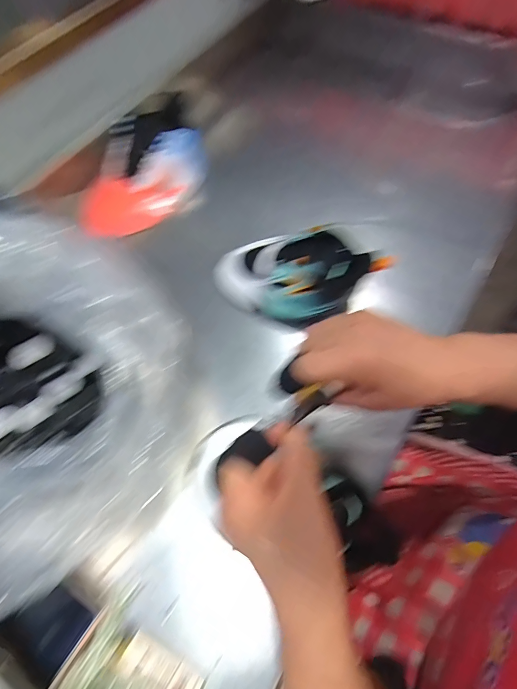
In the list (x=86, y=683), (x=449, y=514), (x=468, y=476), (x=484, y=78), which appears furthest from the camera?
(x=484, y=78)

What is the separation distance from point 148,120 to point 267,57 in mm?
336

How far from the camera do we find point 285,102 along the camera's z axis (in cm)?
77.1

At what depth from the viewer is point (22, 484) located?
26.9cm

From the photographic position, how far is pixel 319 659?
7.99 inches

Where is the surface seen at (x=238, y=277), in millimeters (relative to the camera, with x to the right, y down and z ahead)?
(-25, -82, 467)

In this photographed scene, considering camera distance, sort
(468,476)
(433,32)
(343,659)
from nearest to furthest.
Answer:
(343,659) < (468,476) < (433,32)

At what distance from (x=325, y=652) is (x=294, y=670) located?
0.063ft

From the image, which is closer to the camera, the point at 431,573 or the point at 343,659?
the point at 343,659

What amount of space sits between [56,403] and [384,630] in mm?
333

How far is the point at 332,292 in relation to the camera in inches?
16.34

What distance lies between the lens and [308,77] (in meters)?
0.73

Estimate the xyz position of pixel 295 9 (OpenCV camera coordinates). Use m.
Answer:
(0.060, -0.553, 0.639)

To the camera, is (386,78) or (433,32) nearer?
(433,32)

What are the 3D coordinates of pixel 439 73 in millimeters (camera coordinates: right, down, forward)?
(307, -458, 657)

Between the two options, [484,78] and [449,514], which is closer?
[449,514]

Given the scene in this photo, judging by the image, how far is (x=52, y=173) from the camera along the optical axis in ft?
1.65

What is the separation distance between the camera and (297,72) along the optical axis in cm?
72.9

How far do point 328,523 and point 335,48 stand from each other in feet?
2.55

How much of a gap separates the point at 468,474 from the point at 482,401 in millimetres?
180

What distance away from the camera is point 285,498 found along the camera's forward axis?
23.2 centimetres

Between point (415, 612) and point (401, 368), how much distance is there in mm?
212

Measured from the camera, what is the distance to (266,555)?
0.714 ft
